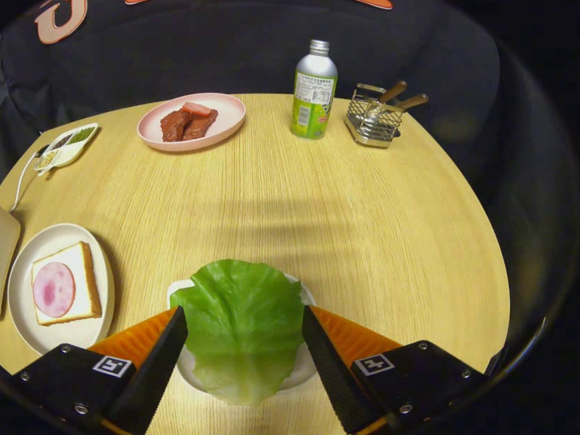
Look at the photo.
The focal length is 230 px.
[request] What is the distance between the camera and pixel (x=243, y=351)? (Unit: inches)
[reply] 5.7 inches.
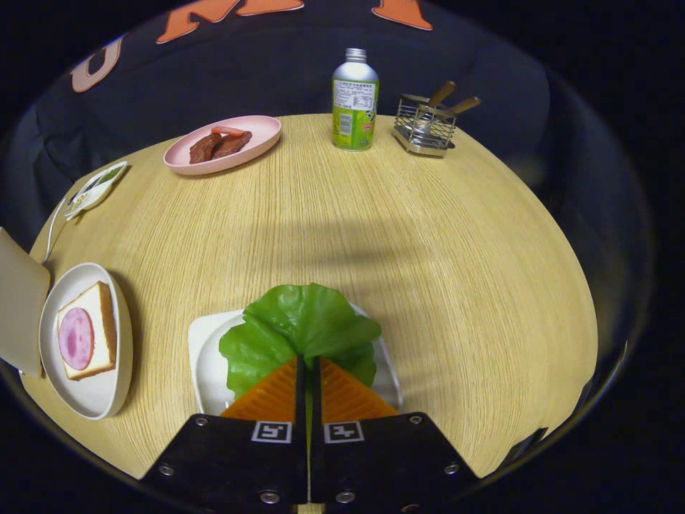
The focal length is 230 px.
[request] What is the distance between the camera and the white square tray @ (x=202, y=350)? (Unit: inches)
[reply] 5.4 inches.
